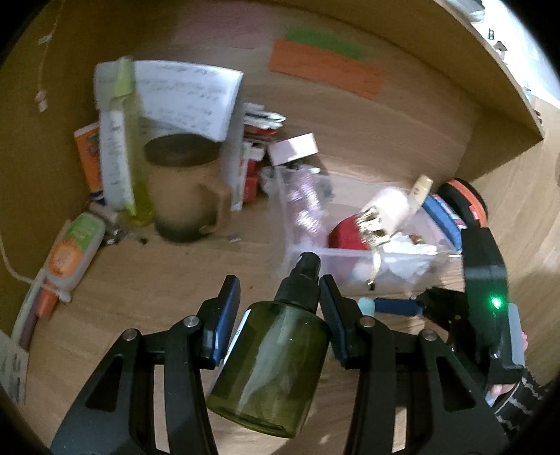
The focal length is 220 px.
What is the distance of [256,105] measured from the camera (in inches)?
11.43

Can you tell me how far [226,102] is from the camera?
6.44 inches

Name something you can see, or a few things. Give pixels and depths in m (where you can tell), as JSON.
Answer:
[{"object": "yellow spray bottle", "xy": [129, 147], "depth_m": 0.187}, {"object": "brown lidded mug", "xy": [182, 189], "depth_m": 0.201}, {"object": "blue pouch", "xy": [440, 217], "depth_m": 0.376}, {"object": "dark green spray bottle", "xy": [273, 364], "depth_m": 0.066}, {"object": "orange-black case", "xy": [465, 203]}, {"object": "orange-labelled tube", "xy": [73, 252]}]

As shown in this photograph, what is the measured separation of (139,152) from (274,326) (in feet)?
0.81

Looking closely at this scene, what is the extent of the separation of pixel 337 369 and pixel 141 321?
0.628 feet

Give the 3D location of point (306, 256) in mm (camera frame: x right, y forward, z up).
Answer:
(15, 123, -17)

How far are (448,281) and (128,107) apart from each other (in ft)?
1.74

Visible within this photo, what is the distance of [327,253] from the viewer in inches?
7.06

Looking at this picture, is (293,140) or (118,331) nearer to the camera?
(118,331)

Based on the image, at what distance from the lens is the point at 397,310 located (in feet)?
0.65

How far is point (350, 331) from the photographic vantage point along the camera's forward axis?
0.239ft

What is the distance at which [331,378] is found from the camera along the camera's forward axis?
15.7 centimetres

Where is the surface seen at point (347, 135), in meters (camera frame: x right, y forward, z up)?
(0.129, 0.378, 0.176)

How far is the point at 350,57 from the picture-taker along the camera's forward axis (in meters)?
0.28

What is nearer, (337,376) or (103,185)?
(337,376)

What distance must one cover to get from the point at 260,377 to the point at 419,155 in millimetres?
529

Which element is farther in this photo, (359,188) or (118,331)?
(359,188)

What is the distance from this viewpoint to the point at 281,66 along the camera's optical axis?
0.29 m
